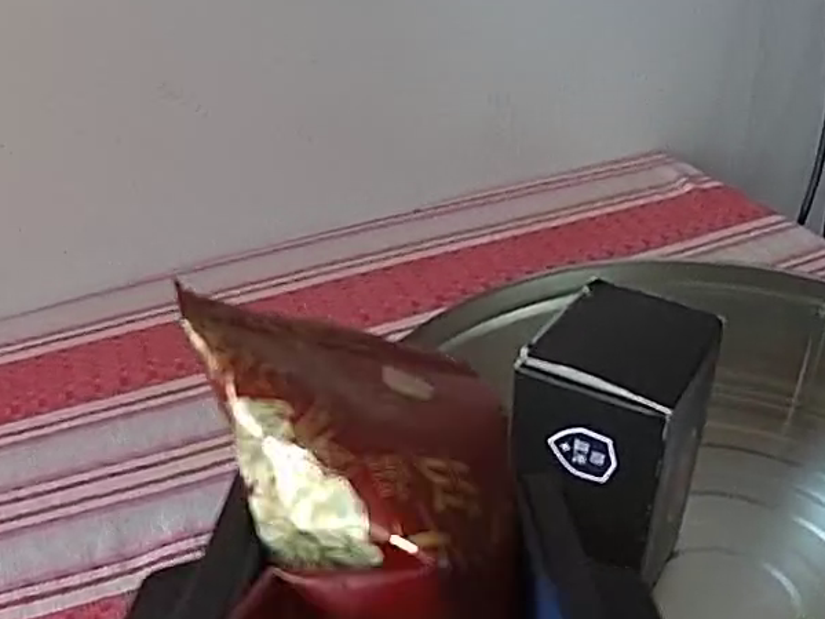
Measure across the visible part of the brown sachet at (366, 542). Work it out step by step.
Actual size ≈ 3.0 cm
Edge pixels: (266, 553), (515, 527)
Size in the image = √((515 − 266)² + (553 − 527)²) = 250 px
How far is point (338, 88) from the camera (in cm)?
46.6
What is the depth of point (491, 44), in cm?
49.8
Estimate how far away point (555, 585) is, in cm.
8.6
